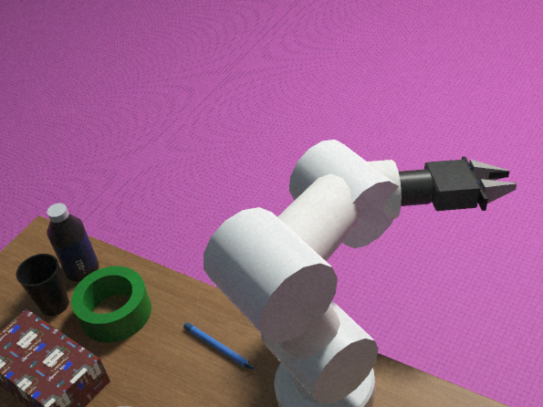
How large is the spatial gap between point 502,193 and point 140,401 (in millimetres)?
595

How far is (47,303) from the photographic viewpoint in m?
1.315

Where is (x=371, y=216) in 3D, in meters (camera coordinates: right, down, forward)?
(0.135, 0.018, 1.117)

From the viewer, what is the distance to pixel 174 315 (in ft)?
4.304

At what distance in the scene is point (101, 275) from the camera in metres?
1.326

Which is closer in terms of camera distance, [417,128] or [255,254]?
[255,254]

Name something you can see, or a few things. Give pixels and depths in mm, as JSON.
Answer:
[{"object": "box", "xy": [43, 369], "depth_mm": 1195}, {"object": "marker", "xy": [217, 346], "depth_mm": 1246}, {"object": "cup", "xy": [47, 291], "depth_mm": 1294}]

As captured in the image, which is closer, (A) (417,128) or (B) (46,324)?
(B) (46,324)

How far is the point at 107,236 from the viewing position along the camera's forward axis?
241.9cm

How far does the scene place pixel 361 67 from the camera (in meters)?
2.849

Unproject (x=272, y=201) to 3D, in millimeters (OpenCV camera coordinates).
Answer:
(3, -7, 2438)

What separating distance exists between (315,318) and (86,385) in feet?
1.364

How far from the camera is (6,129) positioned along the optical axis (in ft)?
9.325

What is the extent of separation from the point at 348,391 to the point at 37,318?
0.485m

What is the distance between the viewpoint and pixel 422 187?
1.136 metres

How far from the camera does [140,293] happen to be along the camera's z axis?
1.289 meters

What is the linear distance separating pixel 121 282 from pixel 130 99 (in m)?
1.638
